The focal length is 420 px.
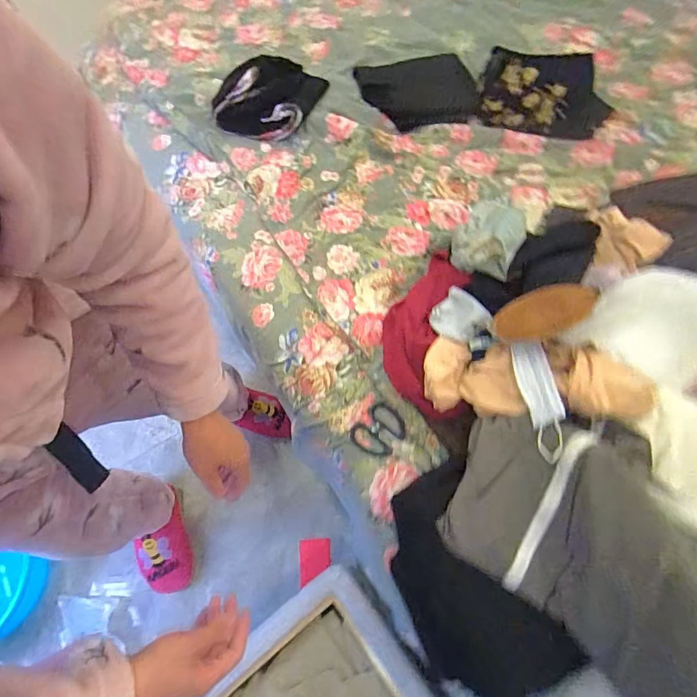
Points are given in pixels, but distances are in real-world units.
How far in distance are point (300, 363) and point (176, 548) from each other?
1.865 ft

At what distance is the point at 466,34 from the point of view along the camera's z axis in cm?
122.0

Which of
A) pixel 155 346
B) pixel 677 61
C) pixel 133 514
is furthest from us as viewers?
pixel 677 61

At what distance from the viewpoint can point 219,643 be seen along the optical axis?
42.8 centimetres

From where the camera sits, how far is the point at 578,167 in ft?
3.238

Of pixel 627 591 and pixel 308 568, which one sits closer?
pixel 627 591

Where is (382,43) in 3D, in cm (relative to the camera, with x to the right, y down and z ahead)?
(9.5, -85.0, 116.9)

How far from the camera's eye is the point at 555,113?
1000 mm

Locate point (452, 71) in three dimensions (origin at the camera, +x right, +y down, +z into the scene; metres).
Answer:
(0.280, -0.751, 1.135)

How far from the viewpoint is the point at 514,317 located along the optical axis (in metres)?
0.573

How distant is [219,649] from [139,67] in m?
1.310

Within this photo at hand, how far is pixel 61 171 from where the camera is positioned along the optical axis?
0.702ft

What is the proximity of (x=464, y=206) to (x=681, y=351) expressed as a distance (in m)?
0.550

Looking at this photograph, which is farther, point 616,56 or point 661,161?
point 616,56

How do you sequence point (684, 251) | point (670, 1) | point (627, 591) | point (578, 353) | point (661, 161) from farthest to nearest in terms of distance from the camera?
point (670, 1)
point (661, 161)
point (684, 251)
point (578, 353)
point (627, 591)

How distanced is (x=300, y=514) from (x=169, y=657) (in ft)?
2.329

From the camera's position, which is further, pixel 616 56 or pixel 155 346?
pixel 616 56

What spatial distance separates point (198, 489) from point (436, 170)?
101.9 centimetres

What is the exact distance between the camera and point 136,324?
0.382m

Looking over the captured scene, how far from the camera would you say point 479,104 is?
101.6 cm

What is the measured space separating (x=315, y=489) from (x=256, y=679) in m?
0.433

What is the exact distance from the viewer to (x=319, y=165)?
973mm

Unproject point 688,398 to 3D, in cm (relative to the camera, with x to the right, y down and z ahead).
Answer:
(40.1, 6.0, 49.6)
